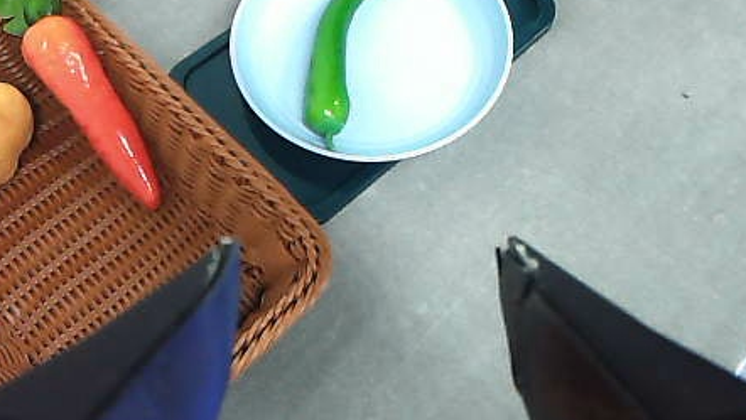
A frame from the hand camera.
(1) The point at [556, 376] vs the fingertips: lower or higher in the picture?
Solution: lower
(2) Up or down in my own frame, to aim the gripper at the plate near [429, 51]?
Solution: down
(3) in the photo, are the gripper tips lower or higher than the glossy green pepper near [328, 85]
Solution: lower
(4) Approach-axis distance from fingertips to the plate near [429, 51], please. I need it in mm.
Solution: 423mm
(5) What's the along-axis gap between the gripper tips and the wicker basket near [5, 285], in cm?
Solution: 28.6cm
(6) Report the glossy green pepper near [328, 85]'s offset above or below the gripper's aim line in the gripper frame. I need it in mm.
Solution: 91mm down
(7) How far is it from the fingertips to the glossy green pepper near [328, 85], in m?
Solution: 0.382m
